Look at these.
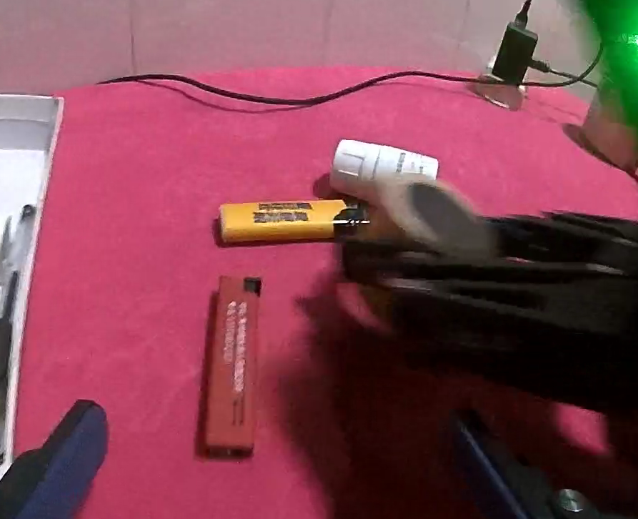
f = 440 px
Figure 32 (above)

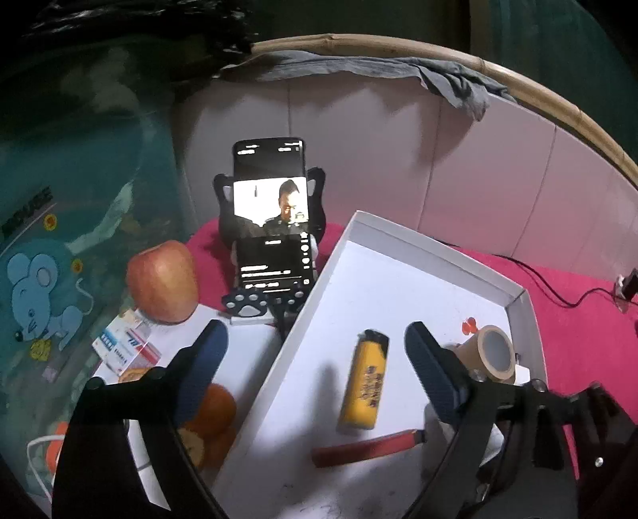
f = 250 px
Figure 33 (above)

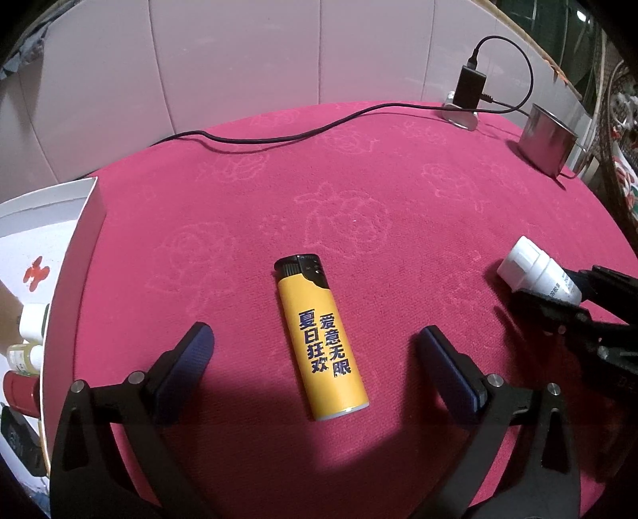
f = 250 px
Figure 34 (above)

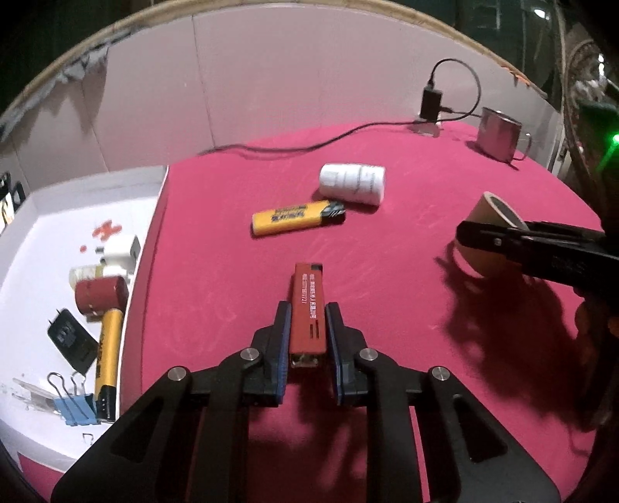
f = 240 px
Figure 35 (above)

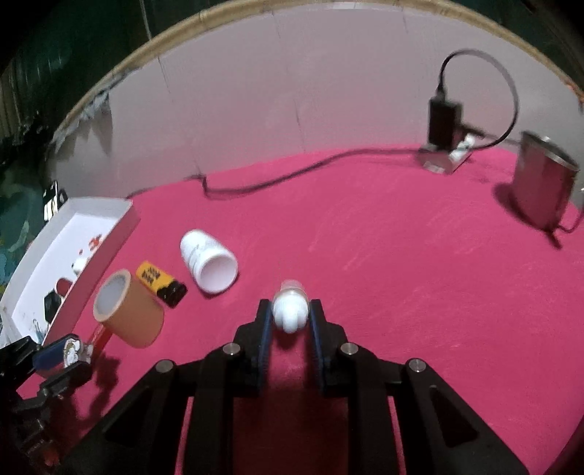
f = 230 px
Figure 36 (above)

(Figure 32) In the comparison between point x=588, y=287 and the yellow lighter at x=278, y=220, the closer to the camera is point x=588, y=287.
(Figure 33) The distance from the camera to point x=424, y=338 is 9.4 centimeters.
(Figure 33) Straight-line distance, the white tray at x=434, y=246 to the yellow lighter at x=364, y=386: 17.3 centimeters.
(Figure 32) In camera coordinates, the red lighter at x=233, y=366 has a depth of 15.9 centimeters.
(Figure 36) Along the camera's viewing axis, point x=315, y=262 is 17.9 centimeters out.
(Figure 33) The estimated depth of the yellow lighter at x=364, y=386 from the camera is 15.7 centimeters.
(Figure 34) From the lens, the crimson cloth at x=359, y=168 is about 19.5 centimeters away.
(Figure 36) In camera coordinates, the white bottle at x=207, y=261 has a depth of 15.5 centimeters.
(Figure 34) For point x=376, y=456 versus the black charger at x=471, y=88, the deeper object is the black charger at x=471, y=88.
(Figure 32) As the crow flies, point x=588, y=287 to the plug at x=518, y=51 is 43.1 centimeters.
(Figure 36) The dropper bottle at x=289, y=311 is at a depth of 10.6 centimeters.
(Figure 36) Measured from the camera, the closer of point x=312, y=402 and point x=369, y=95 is point x=312, y=402.
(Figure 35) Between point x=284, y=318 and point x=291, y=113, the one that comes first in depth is point x=284, y=318.
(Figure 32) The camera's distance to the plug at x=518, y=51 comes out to 42.1 centimeters.
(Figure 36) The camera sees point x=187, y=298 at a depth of 18.0 centimeters.
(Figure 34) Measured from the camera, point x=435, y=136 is 24.7 centimeters away.
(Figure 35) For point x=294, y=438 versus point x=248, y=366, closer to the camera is point x=248, y=366.
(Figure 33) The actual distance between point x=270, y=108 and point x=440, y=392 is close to 34.7 centimeters.
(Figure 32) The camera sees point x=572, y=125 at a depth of 49.0 centimeters.
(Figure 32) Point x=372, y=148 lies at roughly 25.2 centimeters from the camera.
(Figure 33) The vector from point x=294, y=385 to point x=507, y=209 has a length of 38.0 centimeters.
